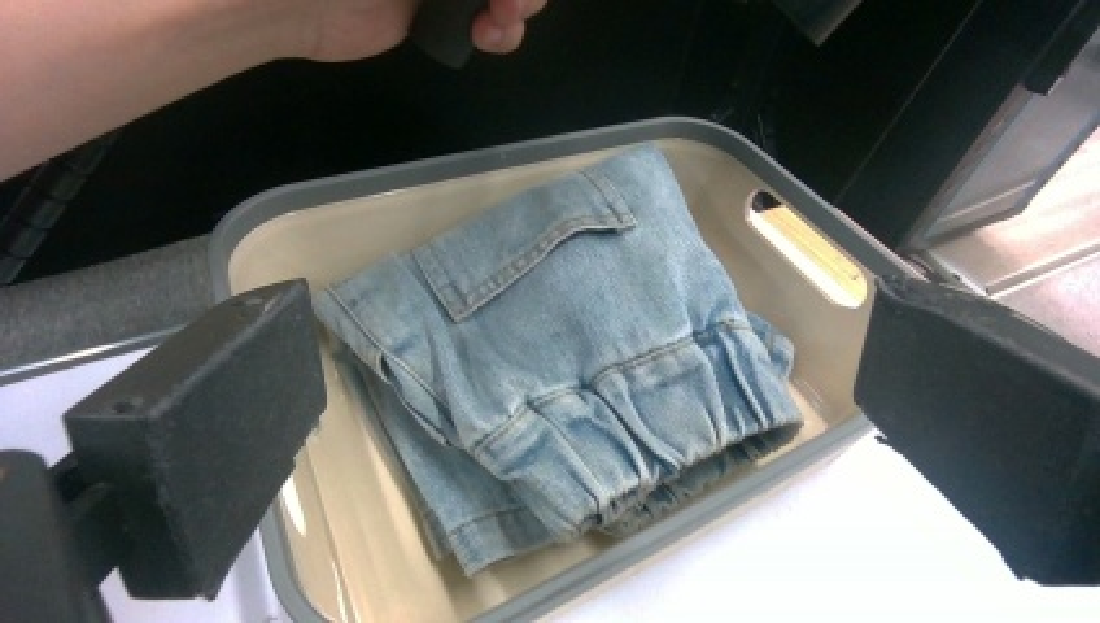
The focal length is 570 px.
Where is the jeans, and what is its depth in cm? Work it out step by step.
Location: (559, 341)
Opposite edges: (396, 451), (729, 282)
Size in pixels = sqrt((729 - 396)^2 + (451 - 282)^2) = 373 px
Actual size ≈ 16.2 cm
Distance = focal length * actual size / size in pixels = 570 * 16.2 / 373 = 24.8 cm
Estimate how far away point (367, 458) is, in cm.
25.8
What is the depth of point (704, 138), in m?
0.32
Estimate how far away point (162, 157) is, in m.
0.96
